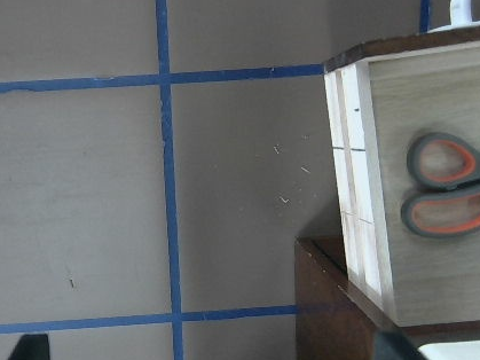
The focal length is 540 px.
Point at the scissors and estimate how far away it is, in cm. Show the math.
Position in the image: (478, 181)
Endpoints: (461, 234), (470, 146)
Span in the image = sqrt((470 - 461)^2 + (234 - 146)^2) = 88 px
Physical span: about 6.5 cm
Depth = focal length * physical span / span in the image = 540 * 6.5 / 88 = 39.9 cm
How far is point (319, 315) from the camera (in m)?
0.46
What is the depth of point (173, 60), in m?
0.48
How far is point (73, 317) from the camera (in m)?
0.53
